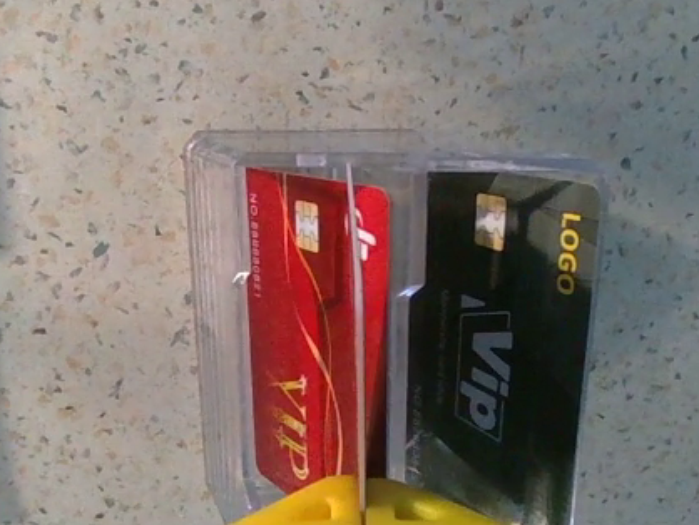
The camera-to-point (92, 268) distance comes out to 6.9 inches.
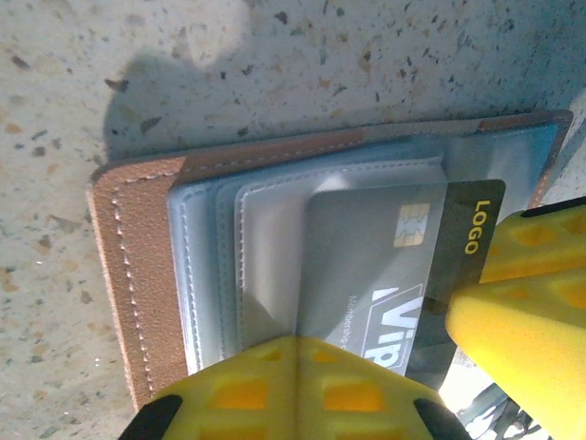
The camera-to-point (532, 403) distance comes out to 3.4 inches.
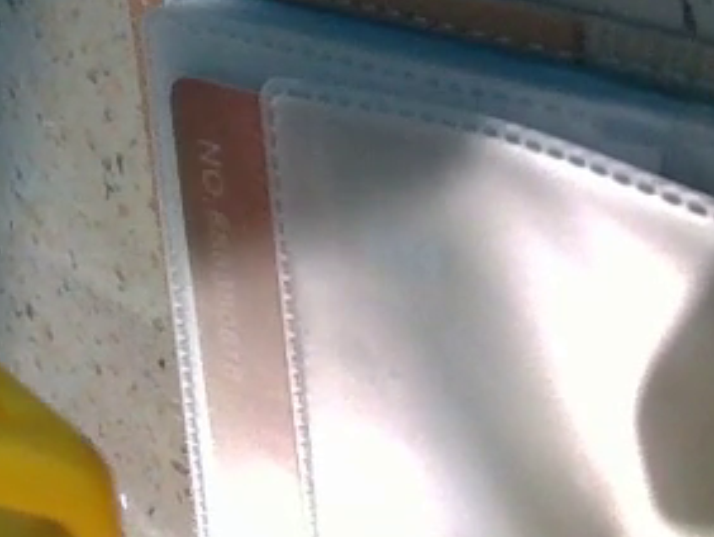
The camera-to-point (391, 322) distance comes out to 3.6 inches.
